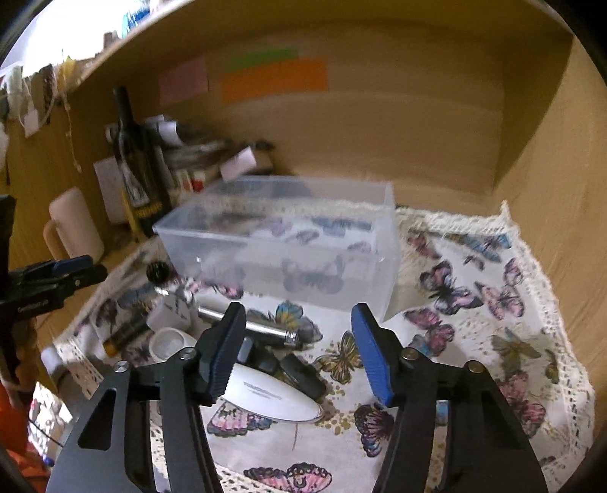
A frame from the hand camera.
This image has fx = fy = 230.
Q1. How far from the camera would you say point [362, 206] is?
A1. 358 millimetres.

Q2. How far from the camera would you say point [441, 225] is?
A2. 312 millimetres.

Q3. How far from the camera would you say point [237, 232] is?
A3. 351 millimetres.

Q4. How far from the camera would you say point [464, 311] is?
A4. 193 millimetres.

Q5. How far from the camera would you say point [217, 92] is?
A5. 367 millimetres.

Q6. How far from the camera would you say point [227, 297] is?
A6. 244 millimetres.

